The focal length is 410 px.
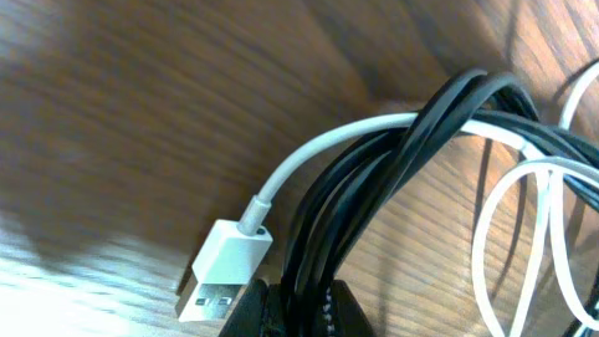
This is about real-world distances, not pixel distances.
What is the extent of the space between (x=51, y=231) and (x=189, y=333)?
4.3 centimetres

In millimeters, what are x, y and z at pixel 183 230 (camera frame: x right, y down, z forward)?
(-26, 14, 91)

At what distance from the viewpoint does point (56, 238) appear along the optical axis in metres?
0.08

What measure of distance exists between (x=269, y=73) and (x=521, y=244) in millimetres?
117

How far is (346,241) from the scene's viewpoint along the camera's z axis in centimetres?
9.0

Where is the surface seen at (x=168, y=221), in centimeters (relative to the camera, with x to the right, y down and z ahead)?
(-2.9, 1.2, 8.8)

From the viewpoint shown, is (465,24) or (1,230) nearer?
(1,230)

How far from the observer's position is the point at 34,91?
0.226 feet

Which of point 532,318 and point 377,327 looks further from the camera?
point 532,318

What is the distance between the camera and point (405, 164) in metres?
0.09

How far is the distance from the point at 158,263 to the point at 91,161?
2.8cm

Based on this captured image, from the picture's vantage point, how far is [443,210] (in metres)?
0.12

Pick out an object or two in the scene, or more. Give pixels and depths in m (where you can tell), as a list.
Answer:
- white USB plug (221, 271): 0.094 m
- white cable (318, 143)

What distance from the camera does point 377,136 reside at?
0.09 m

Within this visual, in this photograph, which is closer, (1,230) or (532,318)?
(1,230)

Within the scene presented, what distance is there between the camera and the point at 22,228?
0.08 m

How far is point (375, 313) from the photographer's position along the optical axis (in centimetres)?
12.8

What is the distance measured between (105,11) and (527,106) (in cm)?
11.0
